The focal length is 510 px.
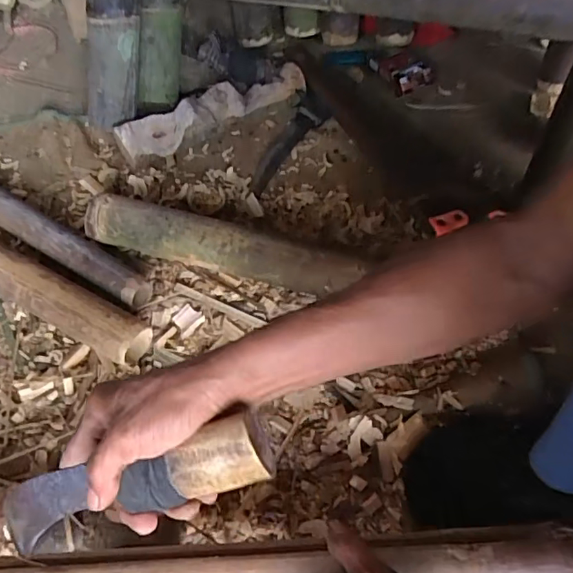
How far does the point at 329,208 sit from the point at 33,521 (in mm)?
521

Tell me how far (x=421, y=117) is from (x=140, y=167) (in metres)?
0.444

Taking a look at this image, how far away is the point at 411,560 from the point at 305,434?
0.525ft

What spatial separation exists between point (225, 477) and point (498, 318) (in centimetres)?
21.8

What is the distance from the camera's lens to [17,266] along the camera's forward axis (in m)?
0.589

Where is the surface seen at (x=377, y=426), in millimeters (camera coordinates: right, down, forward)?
(92, 147, 553)

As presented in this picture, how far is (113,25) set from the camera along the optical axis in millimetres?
687

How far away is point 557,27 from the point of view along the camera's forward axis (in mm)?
610

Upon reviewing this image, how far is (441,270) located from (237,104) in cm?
52.6

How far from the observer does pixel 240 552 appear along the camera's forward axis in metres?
0.430

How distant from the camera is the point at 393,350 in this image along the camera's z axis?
377 millimetres

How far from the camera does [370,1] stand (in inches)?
24.46

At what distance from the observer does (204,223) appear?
632mm

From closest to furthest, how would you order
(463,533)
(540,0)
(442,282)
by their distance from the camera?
(442,282) → (463,533) → (540,0)

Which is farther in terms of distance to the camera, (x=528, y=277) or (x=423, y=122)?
(x=423, y=122)

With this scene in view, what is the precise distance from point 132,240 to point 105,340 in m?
0.141

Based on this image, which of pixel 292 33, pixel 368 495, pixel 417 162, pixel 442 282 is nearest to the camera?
pixel 442 282

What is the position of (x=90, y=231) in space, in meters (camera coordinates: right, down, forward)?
(-0.257, -0.071, 0.645)

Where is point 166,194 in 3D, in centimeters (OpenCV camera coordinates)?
(-17.6, -13.3, 72.9)

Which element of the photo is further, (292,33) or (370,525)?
(292,33)

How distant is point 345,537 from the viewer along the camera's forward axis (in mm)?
435

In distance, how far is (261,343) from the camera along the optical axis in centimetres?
35.0
